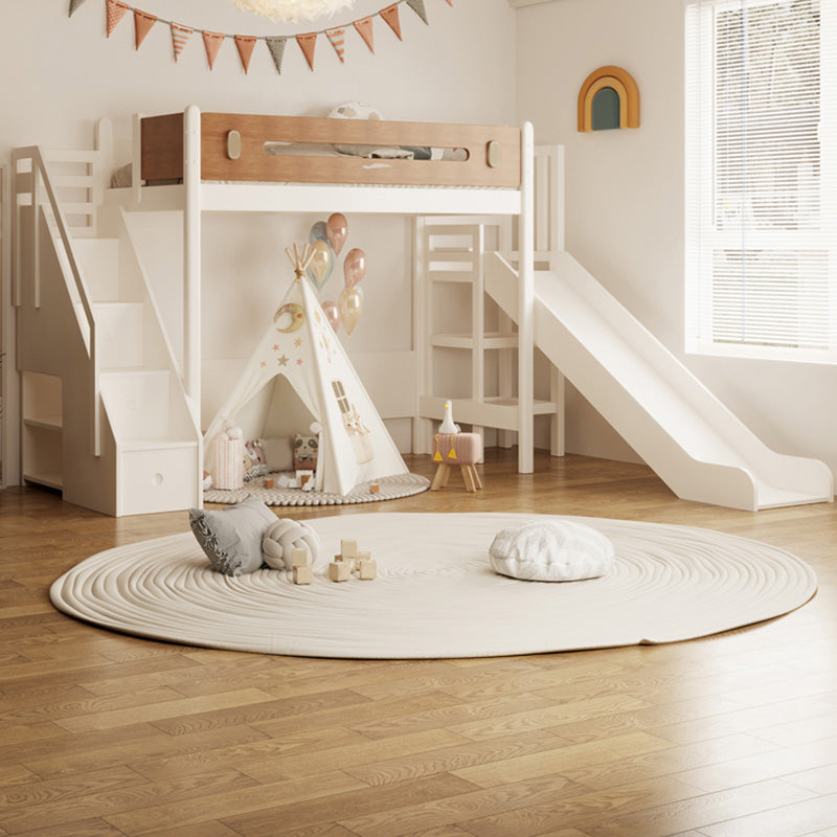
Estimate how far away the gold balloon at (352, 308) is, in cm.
609.8
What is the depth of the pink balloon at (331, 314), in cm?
597.7
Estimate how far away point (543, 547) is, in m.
3.695
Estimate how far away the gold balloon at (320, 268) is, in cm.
593.8
